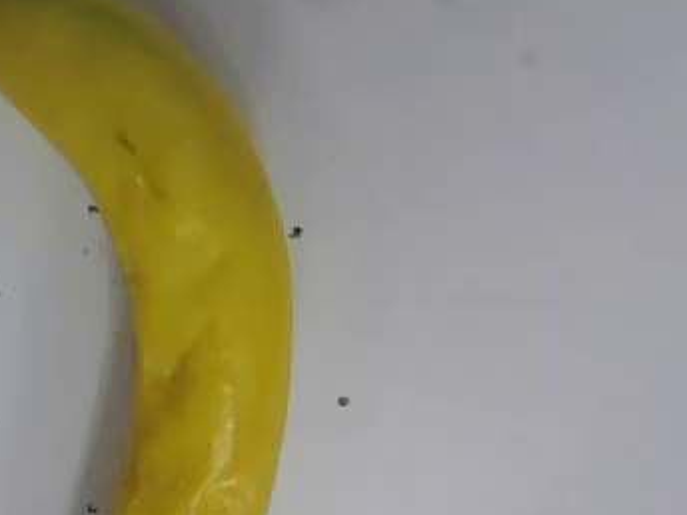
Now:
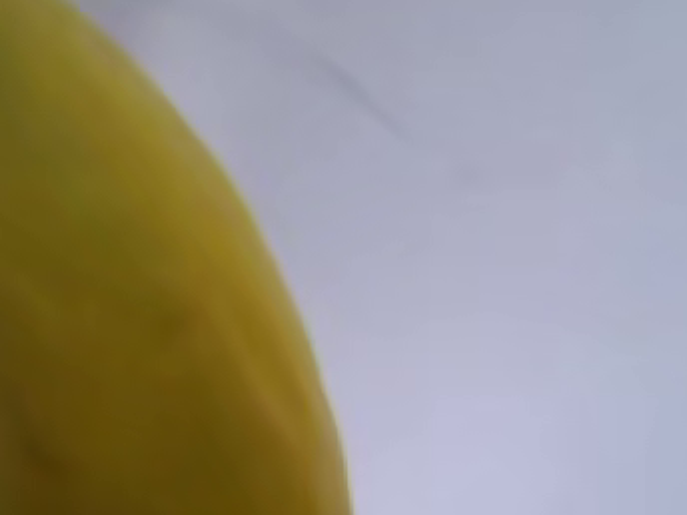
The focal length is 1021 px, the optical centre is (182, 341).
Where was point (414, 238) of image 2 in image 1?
[456, 111]
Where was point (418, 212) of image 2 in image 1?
[462, 83]
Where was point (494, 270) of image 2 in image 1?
[536, 150]
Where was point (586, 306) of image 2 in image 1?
[628, 195]
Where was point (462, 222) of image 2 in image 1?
[507, 96]
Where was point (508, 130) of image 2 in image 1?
[560, 0]
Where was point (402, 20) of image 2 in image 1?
out of view
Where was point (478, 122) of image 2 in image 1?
out of view
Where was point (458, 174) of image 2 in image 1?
[506, 44]
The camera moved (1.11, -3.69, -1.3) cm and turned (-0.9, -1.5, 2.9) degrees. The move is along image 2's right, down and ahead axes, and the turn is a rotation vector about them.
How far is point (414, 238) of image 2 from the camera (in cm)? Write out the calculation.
Same point in image 1: (456, 111)
Lens distortion: small
Corrected for the turn = (456, 111) rotated by (0.9, 1.5, -2.9) degrees = (473, 78)
Shift in y = 78 - 238 = -160 px
Pixels from centre = 78 - 341 = -263 px
Depth = (focal length · move down - pixels from centre · move ahead) / shift = (1021 · (-3.69) - (-263) · (-1.3)) / (-160) = (-3767.49 - 341.9) / (-160) = -4109.39 / (-160) = 25.7 cm
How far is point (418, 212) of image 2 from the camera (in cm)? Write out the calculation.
Same point in image 1: (462, 83)
Lens distortion: small
Corrected for the turn = (462, 83) rotated by (0.9, 1.5, -2.9) degrees = (478, 49)
Shift in y = 49 - 212 = -163 px
Pixels from centre = 49 - 341 = -292 px
Depth = (focal length · move down - pixels from centre · move ahead) / shift = (1021 · (-3.69) - (-292) · (-1.3)) / (-163) = (-3767.49 - 379.6) / (-163) = -4147.09 / (-163) = 25.4 cm
